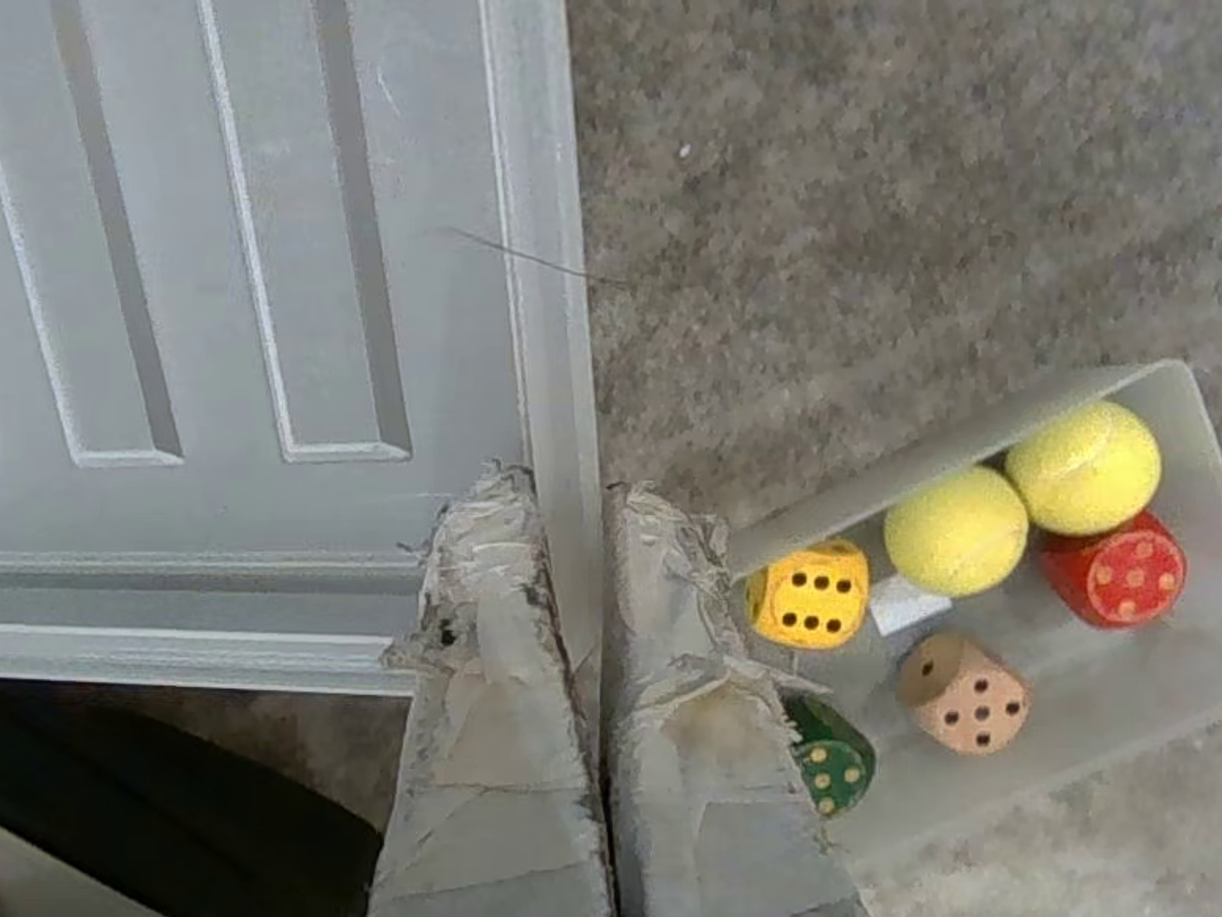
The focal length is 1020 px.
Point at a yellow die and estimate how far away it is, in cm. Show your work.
Pixel: (811, 593)
Edges: (747, 594), (868, 594)
Apparent span = 868 - 747 = 121 px
Physical span ≈ 6.1 cm
Distance = focal length × physical span / apparent span = 1020 × 6.1 / 121 = 51.4 cm
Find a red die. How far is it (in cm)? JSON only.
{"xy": [1118, 569], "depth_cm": 50.3}
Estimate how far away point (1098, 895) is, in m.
0.62
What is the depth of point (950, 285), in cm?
51.8
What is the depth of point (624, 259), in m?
0.52
